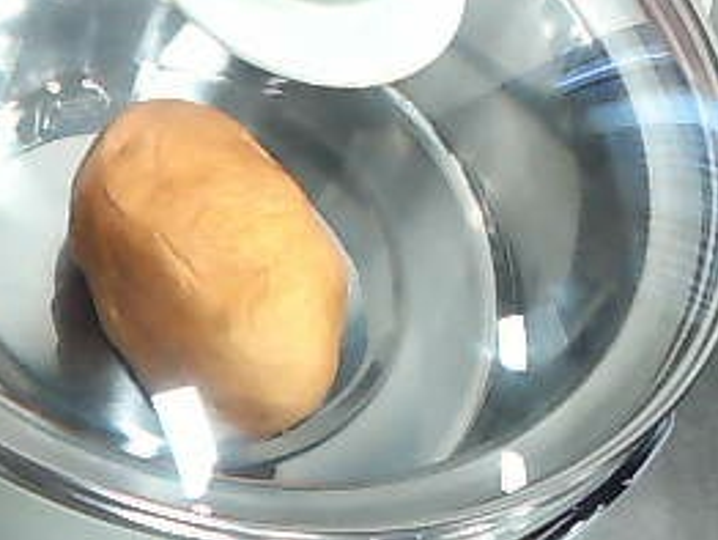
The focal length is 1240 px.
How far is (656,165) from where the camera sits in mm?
324

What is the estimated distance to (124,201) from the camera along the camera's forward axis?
29.8 centimetres

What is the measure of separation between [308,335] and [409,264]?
0.328 feet

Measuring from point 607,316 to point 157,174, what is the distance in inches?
4.57

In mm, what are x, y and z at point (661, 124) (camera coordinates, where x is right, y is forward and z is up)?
(79, 329, 38)

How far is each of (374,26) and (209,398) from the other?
0.106 m

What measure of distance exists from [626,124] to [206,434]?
139 mm

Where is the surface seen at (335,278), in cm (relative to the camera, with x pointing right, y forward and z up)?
(-0.6, 31.2, -0.2)

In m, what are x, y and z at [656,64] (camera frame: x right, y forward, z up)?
(0.079, 0.335, 0.055)

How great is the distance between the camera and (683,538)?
1.390 feet

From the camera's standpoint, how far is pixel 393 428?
36.0cm

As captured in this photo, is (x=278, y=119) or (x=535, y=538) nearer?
(x=535, y=538)

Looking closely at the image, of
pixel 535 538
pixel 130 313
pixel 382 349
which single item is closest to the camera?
pixel 535 538

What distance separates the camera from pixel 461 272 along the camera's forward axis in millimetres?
392

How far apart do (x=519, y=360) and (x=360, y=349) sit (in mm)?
48

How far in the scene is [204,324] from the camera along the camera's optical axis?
0.962 ft

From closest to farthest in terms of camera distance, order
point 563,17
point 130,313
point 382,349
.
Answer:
point 130,313 < point 563,17 < point 382,349

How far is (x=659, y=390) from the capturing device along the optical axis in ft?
0.902

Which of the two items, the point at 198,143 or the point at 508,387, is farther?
the point at 508,387

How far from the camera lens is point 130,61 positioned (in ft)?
1.277

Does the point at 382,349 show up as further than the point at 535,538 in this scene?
Yes

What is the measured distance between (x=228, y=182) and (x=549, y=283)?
4.22 inches

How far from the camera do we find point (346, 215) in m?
0.401
